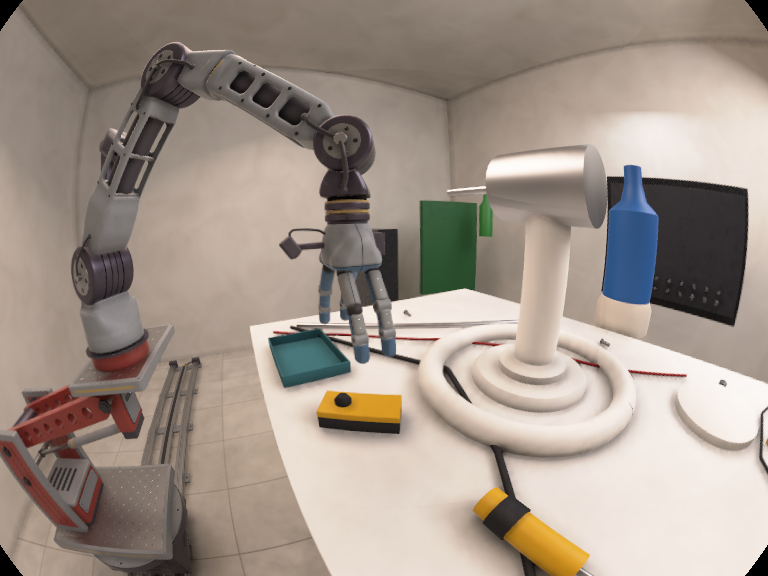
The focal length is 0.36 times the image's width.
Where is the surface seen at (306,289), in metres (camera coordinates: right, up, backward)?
(-0.709, -0.014, -2.482)

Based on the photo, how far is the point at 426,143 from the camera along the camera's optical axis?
9.175 ft

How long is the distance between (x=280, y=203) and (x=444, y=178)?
1.860 metres

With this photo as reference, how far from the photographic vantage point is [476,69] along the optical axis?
197.9 cm

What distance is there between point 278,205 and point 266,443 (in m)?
1.841

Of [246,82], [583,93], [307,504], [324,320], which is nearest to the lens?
[307,504]

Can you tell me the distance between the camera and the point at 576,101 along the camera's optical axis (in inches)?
60.19

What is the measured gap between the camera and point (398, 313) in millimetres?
965

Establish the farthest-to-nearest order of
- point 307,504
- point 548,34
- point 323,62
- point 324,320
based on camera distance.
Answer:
point 323,62 > point 548,34 > point 324,320 > point 307,504

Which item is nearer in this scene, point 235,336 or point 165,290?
point 165,290

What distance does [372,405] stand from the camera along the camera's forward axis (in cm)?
41.3

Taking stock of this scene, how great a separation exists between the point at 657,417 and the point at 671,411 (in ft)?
0.170

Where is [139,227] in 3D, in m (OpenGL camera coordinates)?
(-1.998, 0.495, -1.619)

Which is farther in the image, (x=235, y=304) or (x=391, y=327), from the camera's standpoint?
(x=235, y=304)

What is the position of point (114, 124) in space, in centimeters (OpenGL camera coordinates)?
(-228.1, 138.4, -125.3)

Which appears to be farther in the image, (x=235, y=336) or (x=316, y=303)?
(x=316, y=303)

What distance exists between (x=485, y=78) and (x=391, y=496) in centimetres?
318.4

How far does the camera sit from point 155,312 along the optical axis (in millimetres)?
1809

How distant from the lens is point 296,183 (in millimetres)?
2238

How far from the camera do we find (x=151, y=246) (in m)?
1.708

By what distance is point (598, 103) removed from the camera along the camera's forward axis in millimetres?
1370

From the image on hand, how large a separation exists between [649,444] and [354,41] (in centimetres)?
268.8

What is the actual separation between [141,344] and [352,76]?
287.2cm
